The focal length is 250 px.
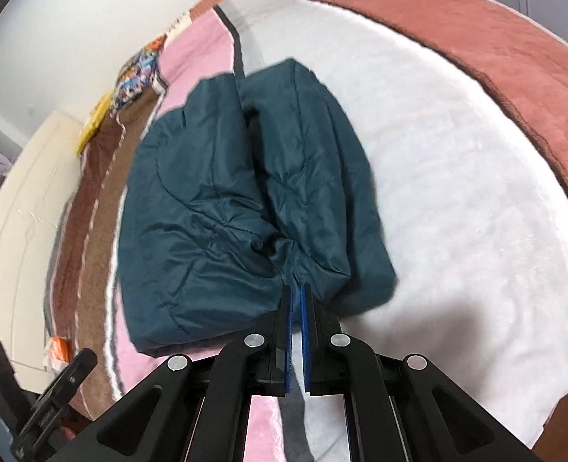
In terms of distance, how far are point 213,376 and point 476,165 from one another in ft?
0.89

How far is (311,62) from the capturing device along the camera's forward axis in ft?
1.34

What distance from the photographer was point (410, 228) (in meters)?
0.20

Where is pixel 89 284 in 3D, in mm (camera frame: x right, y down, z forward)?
(-584, 150, 560)

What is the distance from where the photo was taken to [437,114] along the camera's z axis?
9.19 inches

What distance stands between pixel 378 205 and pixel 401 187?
3.0cm

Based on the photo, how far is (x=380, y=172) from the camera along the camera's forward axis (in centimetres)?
24.3

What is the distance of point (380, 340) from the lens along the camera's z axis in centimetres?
17.9

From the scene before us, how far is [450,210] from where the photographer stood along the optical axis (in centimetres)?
19.0

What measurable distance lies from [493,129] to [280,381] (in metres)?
0.31

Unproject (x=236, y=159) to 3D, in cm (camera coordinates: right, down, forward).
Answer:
(-4.1, -6.1, 20.5)

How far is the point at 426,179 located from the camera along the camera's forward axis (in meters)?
0.21

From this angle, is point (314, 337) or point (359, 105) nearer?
point (314, 337)

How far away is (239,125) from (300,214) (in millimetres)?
103

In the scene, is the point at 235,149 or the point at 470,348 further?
the point at 235,149

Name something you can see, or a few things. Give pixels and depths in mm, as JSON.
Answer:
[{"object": "bed", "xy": [460, 217], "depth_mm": 183}]

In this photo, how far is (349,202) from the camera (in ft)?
0.68

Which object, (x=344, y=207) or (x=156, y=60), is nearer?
(x=344, y=207)
